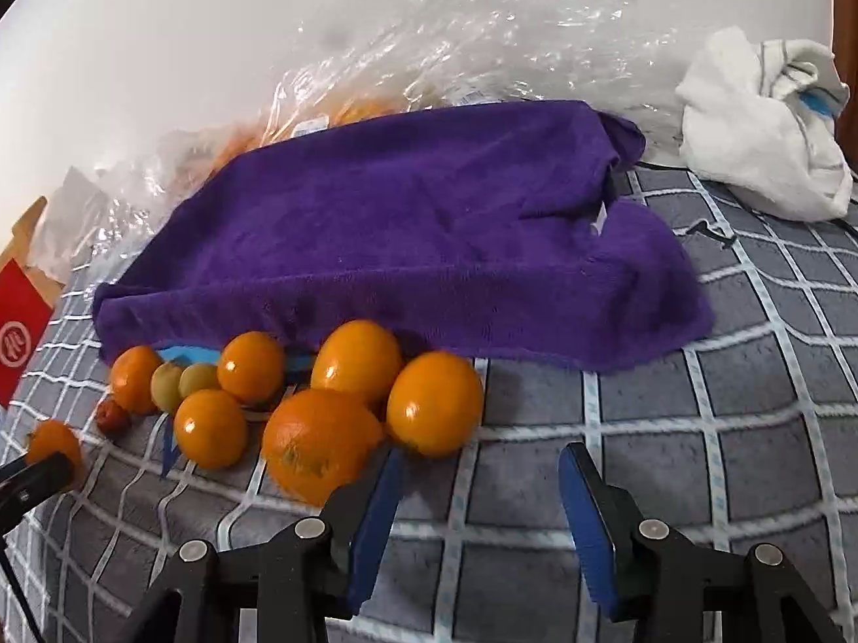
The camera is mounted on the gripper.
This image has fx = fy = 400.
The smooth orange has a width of 1.2 inches.
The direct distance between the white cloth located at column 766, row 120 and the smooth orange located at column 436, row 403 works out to 9.3 inches.
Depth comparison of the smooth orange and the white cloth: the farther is the white cloth.
